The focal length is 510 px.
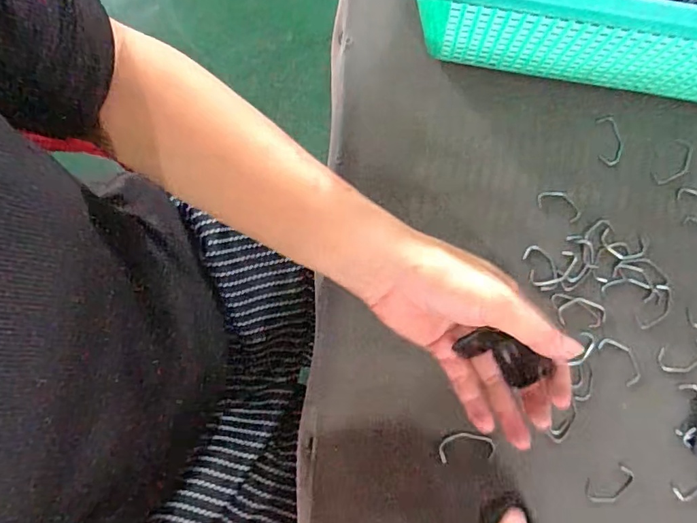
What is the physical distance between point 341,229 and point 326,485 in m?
0.180

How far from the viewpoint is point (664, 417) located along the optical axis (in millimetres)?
333

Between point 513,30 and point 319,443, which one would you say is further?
point 319,443

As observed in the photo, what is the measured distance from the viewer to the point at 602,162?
1.181 ft

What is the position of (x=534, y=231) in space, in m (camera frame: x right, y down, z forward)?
(0.133, -0.022, 0.357)

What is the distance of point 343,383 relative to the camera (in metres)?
0.360

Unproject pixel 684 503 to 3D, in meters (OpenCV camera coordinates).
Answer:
(0.218, 0.156, 0.325)

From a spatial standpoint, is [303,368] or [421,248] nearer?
[421,248]

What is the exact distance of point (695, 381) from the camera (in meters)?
0.333

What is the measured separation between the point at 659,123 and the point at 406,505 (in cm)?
32.6

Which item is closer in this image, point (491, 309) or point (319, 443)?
point (491, 309)

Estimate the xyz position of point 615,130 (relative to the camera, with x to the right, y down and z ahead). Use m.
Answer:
(0.199, -0.097, 0.362)

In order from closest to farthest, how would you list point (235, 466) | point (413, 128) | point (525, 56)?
1. point (525, 56)
2. point (413, 128)
3. point (235, 466)

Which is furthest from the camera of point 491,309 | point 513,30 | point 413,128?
point 413,128

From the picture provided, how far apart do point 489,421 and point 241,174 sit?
0.205m

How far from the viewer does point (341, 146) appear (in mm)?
382

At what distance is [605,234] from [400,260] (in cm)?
17.3

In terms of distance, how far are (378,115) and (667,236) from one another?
227 millimetres

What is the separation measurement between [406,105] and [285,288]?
0.196 m

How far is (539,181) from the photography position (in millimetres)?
361

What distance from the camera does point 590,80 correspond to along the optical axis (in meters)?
0.354

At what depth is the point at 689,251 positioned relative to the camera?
347 mm

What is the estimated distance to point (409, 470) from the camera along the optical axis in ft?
1.144
